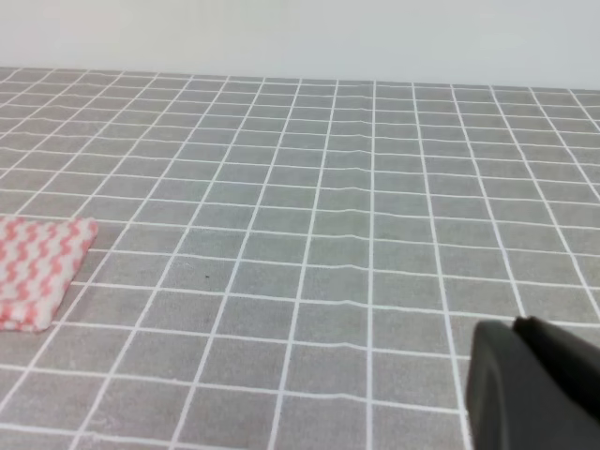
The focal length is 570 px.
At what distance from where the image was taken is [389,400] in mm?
300

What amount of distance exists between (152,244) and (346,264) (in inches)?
5.73

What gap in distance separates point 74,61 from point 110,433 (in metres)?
0.642

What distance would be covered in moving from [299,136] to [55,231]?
269 mm

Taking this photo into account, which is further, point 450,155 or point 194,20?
point 194,20

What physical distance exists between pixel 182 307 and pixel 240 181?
181 millimetres

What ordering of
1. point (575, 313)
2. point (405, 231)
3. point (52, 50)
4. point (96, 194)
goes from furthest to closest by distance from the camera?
1. point (52, 50)
2. point (96, 194)
3. point (405, 231)
4. point (575, 313)

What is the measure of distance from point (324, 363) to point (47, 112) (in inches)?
19.17

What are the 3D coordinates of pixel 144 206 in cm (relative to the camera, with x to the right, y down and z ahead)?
(-12.1, -2.9, 47.6)

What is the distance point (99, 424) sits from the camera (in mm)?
287

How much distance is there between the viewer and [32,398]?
0.301 metres

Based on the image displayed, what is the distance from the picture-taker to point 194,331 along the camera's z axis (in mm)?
344

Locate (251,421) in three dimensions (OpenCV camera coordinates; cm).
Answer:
(-1.9, 9.1, 28.9)

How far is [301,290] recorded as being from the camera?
380 millimetres

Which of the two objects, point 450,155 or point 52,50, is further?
point 52,50

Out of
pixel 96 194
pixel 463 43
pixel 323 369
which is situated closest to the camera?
pixel 323 369

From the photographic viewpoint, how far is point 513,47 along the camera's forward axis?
0.710 meters

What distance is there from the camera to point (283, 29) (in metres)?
0.732

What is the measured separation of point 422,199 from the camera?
0.488 meters

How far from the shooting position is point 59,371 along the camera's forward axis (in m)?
0.316

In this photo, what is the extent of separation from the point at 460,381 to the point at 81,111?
1.726 ft

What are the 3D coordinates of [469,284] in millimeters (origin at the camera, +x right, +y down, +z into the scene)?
(121, 29, 387)

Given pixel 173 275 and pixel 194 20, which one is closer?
pixel 173 275
